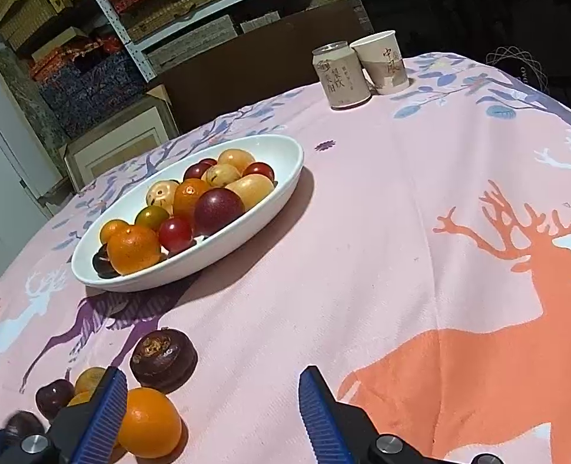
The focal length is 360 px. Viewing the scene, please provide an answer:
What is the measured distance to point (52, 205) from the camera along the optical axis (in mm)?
1486

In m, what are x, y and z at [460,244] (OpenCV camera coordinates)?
(0.104, 0.004, 0.197)

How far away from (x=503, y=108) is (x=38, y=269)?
62.2cm

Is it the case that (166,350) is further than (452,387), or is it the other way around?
(166,350)

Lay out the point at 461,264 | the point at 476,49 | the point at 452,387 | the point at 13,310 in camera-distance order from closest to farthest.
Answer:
the point at 452,387 → the point at 461,264 → the point at 13,310 → the point at 476,49

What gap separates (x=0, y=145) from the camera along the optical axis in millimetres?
1247

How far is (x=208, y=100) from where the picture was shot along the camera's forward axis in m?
1.38

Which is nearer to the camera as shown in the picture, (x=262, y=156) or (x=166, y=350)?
(x=166, y=350)

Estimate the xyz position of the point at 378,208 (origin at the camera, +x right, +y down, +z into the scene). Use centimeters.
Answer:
(6.9, -1.8, 26.3)

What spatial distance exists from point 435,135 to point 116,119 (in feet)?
4.73

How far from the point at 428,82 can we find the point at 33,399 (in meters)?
0.60

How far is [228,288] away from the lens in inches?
9.92

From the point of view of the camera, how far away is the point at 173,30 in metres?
1.26

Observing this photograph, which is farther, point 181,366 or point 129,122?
point 129,122

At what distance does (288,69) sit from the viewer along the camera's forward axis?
1294 millimetres

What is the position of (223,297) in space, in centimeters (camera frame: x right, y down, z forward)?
(-4.2, 4.5, 24.5)

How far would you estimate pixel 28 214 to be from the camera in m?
1.35

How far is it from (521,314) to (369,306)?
0.09m

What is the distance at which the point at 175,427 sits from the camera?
152mm

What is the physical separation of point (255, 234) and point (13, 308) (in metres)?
0.34

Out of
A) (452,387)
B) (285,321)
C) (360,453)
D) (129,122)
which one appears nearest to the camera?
(360,453)

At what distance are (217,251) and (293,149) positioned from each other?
145 millimetres

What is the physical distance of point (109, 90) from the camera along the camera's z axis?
4.815 ft
